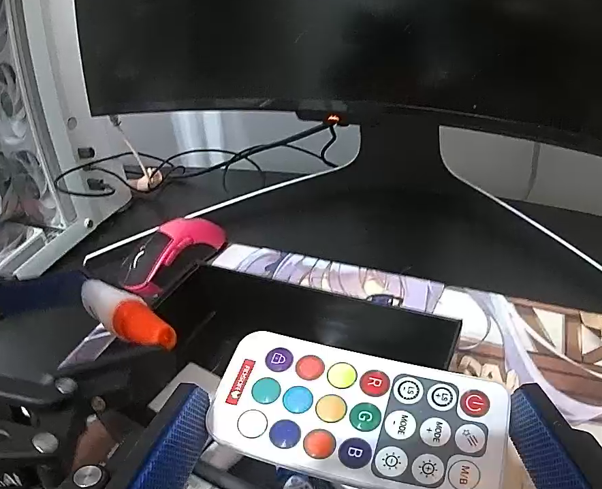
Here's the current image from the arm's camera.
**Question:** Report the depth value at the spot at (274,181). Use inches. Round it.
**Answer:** roughly 22 in

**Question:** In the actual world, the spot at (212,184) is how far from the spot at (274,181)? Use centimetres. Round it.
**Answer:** roughly 9 cm

